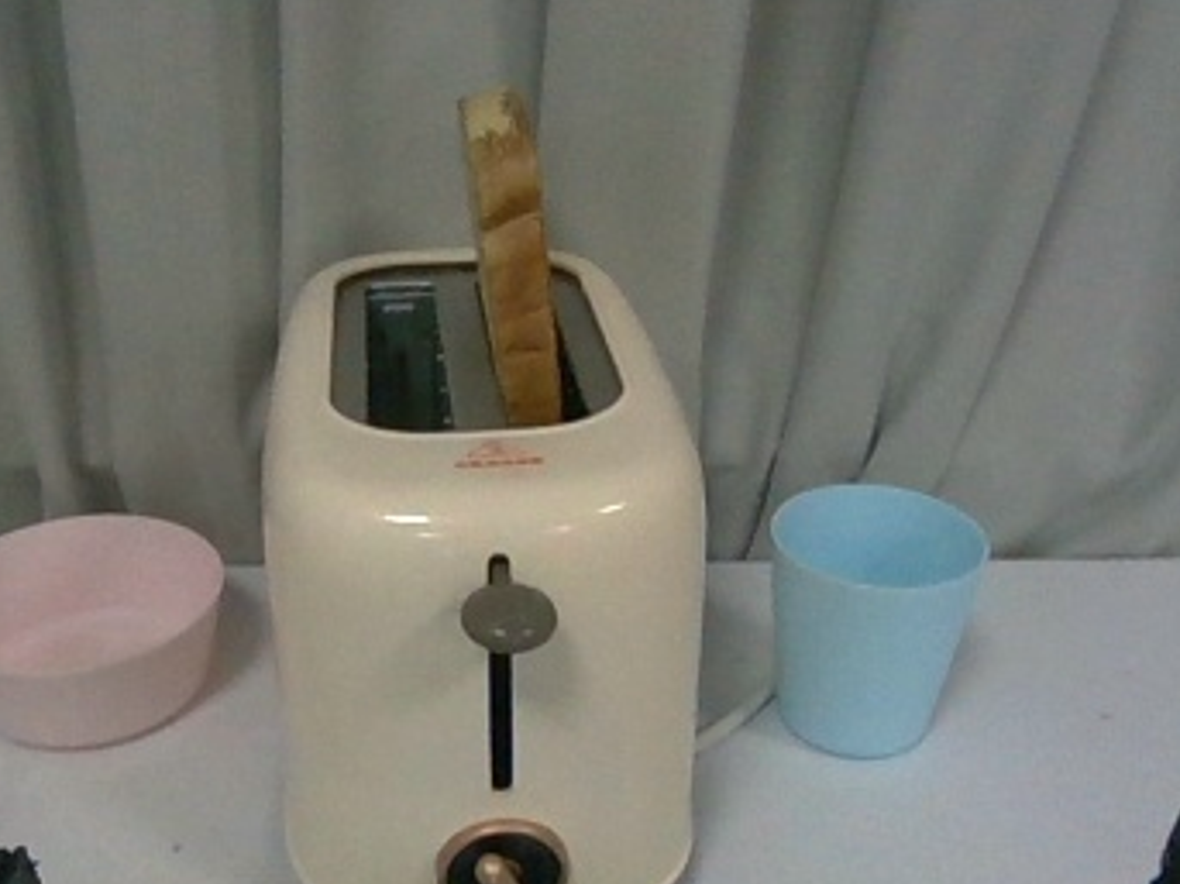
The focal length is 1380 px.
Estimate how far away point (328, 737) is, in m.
0.384
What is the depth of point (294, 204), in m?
0.496
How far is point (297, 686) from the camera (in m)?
0.386
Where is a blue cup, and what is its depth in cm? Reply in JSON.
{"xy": [858, 603], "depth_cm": 45.2}
